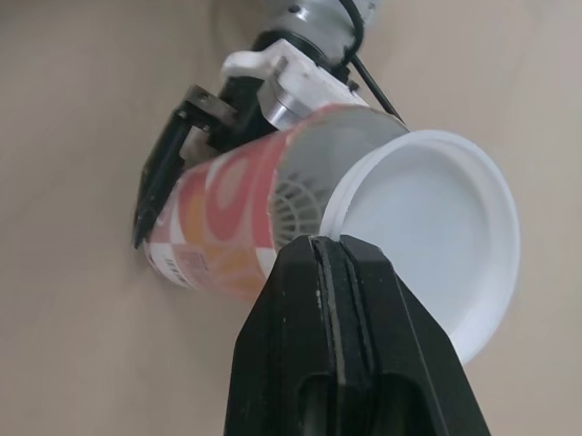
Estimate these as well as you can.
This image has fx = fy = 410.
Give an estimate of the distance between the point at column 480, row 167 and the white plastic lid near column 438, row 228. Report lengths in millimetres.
20
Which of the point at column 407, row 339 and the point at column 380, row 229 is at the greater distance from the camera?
point at column 380, row 229
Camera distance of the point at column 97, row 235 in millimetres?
203
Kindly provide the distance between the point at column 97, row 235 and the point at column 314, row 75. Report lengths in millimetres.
129
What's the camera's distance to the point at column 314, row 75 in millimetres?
172
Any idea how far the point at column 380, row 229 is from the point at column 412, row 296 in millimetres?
44
